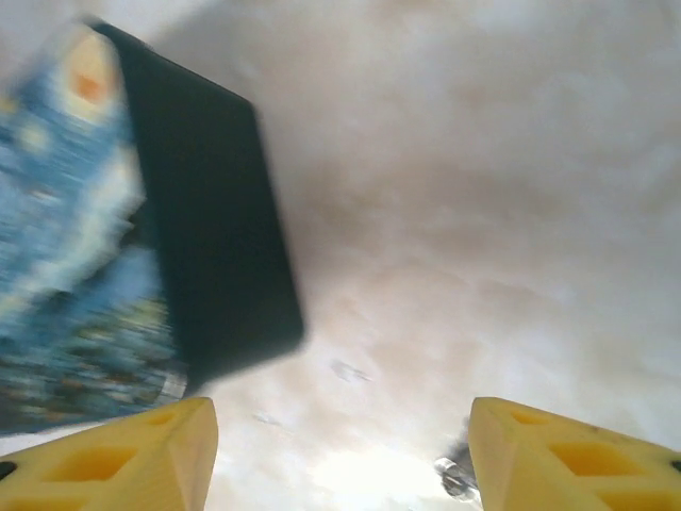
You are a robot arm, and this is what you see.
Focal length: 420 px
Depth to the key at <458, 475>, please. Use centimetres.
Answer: About 15.7 cm
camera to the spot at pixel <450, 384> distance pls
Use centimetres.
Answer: About 15.8 cm
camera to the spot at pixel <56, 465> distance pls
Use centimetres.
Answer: About 6.5 cm
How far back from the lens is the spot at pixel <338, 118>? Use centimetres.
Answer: About 17.8 cm
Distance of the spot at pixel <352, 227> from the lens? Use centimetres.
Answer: About 17.6 cm
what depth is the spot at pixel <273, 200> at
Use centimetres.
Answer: About 18.8 cm
